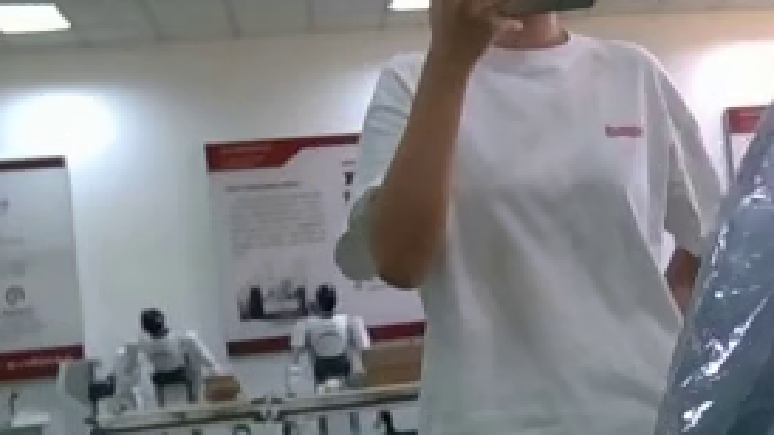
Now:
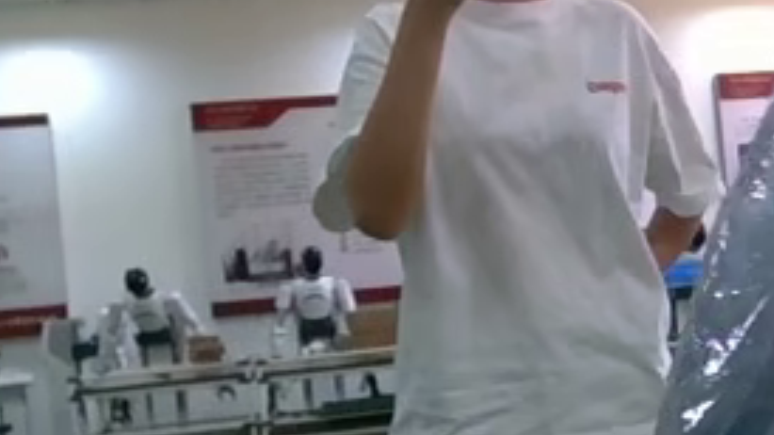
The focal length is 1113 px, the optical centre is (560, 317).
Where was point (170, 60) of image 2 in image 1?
[186, 101]
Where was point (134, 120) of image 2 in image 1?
[150, 161]
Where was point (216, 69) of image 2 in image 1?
[230, 109]
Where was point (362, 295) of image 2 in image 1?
[377, 332]
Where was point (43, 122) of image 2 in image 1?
[60, 165]
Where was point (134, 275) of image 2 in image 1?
[150, 315]
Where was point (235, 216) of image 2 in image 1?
[250, 255]
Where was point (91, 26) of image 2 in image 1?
[108, 70]
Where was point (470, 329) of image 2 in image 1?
[493, 374]
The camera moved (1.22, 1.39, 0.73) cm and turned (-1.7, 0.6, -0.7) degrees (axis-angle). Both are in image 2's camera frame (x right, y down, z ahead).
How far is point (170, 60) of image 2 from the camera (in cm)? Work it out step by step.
Match in image 1: (186, 101)
Lens distortion: small
Corrected for the turn = (186, 101) rotated by (1.7, -0.6, 0.7) degrees = (173, 61)
Disparity in x = 173 - 170 = 3 px, too small to triangulate
Depth by eye ≈ 840.2 cm
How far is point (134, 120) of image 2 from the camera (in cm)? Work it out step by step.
Match in image 1: (150, 161)
Lens distortion: small
Corrected for the turn = (150, 161) rotated by (1.7, -0.6, 0.7) degrees = (137, 121)
Disparity in x = 137 - 134 = 3 px, too small to triangulate
Depth by eye ≈ 832.8 cm
